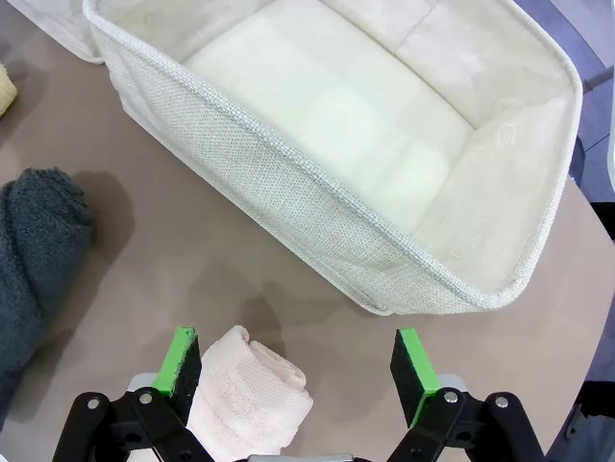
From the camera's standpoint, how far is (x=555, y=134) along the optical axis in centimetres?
19.0

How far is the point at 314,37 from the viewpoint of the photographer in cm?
27.5

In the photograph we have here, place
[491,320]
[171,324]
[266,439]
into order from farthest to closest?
1. [491,320]
2. [171,324]
3. [266,439]

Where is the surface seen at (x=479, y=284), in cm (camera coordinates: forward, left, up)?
(16.7, -8.9, -2.4)

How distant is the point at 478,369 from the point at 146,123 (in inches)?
13.15

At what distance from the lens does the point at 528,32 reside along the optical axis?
199 millimetres

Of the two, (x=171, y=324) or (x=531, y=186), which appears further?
(x=171, y=324)

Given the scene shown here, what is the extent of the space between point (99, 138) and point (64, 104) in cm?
5.3

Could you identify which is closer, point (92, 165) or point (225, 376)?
point (225, 376)

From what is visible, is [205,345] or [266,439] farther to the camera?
[205,345]

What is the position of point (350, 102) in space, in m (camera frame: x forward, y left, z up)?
(0.273, -0.035, 0.111)

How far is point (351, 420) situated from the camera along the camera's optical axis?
242 mm

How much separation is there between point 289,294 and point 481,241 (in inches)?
5.28

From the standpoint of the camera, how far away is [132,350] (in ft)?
0.712

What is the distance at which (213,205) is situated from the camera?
24.1 cm

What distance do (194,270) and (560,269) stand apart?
1.164ft

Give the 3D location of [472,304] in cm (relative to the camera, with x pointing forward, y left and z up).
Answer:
(14.4, -7.4, -3.0)

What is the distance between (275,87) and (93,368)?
10.11 inches

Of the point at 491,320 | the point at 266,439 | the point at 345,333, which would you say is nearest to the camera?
the point at 266,439

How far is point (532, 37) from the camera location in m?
0.199

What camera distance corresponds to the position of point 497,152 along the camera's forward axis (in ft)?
0.791

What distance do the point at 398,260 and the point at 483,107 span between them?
0.720ft

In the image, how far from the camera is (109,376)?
0.211 m
